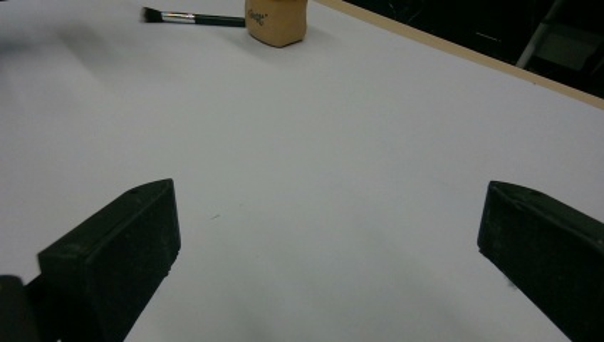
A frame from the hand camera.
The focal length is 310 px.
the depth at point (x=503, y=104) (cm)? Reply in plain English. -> The depth is 33.0 cm.
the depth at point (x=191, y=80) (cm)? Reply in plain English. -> The depth is 33.3 cm.
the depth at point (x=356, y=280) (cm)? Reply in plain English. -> The depth is 18.3 cm.
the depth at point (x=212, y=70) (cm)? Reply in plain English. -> The depth is 35.0 cm.
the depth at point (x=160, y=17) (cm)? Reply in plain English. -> The depth is 43.8 cm.
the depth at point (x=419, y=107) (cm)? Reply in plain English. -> The depth is 31.8 cm.
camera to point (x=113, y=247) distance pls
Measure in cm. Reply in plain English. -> Around 6.1 cm.
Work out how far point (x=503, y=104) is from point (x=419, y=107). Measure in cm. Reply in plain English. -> My estimate is 9.6 cm.
